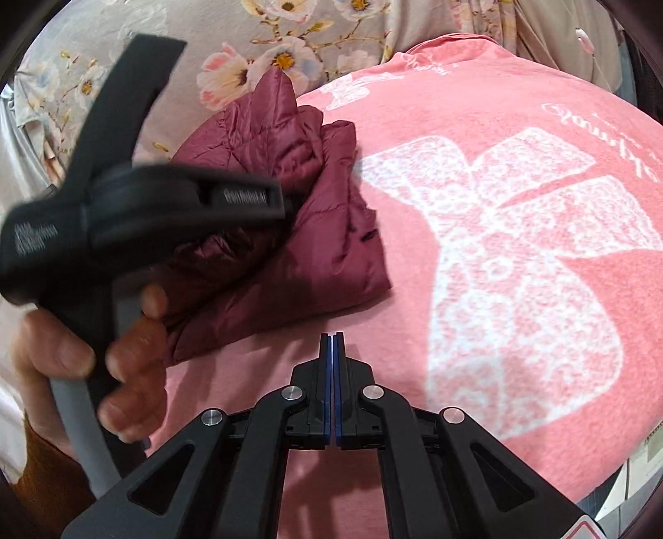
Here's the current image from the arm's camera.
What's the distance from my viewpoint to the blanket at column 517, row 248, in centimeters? 12.4cm
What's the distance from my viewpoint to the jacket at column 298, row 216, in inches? 6.7in
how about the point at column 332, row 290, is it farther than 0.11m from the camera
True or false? true
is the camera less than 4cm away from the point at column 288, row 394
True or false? false
